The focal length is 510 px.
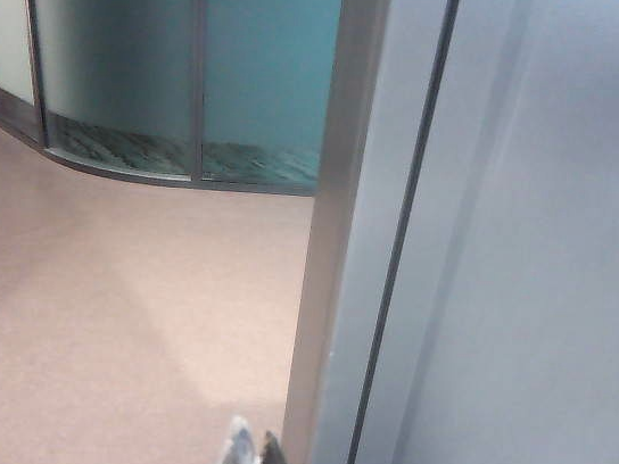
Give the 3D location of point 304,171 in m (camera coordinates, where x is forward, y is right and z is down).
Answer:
(2.628, -0.026, -0.309)

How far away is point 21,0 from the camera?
2.428 metres

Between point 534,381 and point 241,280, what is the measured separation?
1497 millimetres

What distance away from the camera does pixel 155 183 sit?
2503 millimetres

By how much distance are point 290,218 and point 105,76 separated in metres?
1.080

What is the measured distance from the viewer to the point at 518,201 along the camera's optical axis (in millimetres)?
260

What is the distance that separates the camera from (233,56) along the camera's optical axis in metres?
2.348

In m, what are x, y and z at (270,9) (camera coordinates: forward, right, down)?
(2.275, -0.171, -0.964)

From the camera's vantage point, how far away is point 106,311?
151.8cm

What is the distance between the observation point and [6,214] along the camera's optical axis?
1.998 metres

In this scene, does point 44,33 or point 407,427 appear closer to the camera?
point 407,427

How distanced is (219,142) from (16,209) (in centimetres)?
92.8

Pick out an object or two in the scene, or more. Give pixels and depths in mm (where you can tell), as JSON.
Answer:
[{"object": "curved glass partition", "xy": [157, 75]}, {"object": "beige floor", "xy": [100, 348], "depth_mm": 1362}, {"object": "grey metal post", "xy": [327, 257], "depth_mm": 278}]

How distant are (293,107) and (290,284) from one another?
41.07 inches

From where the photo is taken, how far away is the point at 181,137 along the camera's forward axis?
2.495 m

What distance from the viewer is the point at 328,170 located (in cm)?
29.2

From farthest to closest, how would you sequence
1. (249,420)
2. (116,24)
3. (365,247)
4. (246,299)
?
(116,24) > (246,299) > (249,420) > (365,247)

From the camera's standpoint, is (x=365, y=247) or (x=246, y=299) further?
(x=246, y=299)
